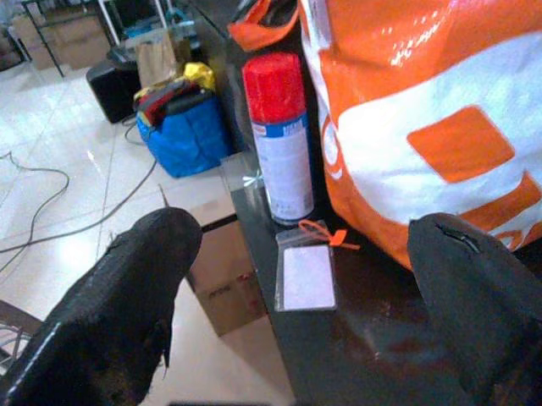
How far does the red-capped spray can extend at its longest?
Around 199mm
What's the actual width across the red-capped spray can?
Around 57mm
how far away is the red-capped spray can from the camera in this shot
Around 318mm
